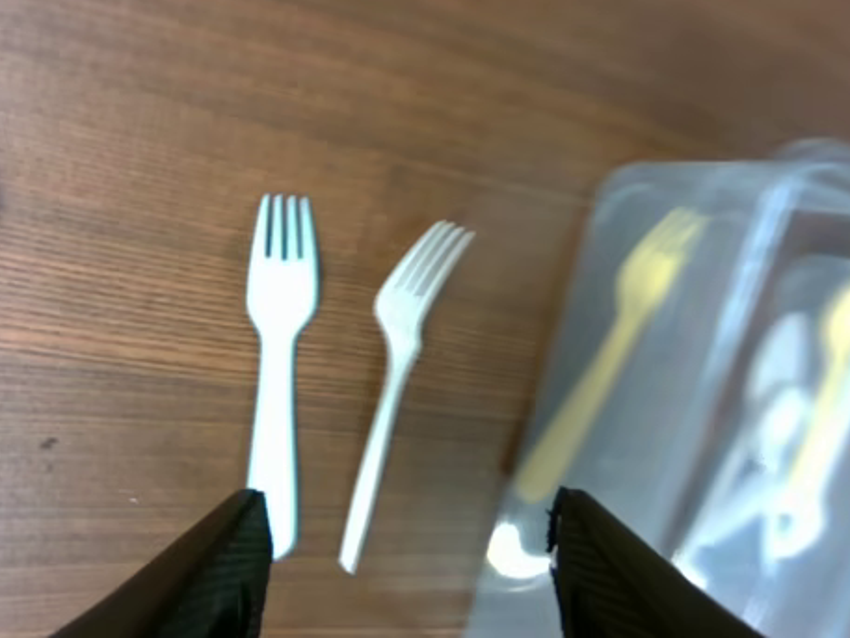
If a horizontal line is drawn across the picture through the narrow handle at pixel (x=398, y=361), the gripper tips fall below it.
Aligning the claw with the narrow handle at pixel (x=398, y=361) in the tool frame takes 1 centimetre to the left and 7 centimetres down.
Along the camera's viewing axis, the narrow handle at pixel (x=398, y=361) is 27 centimetres out.
